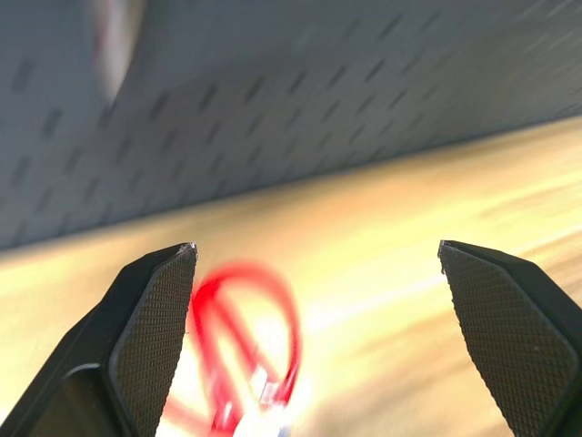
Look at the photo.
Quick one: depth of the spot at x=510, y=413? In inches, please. Roughly 2.8 in
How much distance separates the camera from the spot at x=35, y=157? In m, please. Roughly 0.179 m
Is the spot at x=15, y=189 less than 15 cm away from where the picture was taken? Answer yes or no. No
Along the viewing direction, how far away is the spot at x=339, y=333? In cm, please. Roughly 21.2 cm
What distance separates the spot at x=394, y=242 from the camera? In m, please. Roughly 0.247 m
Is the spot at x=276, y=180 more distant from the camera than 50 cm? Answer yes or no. No
